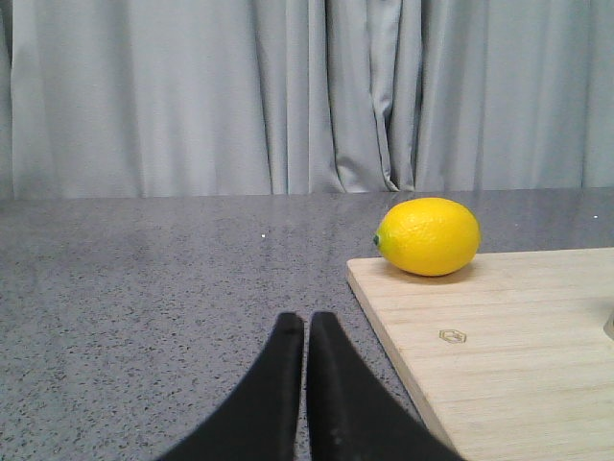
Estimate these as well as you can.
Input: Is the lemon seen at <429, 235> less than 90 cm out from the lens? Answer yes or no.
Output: Yes
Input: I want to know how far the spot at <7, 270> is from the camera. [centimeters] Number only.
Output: 45.5
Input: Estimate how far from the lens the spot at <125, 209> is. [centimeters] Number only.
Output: 65.5
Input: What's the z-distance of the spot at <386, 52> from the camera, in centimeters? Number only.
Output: 68.8
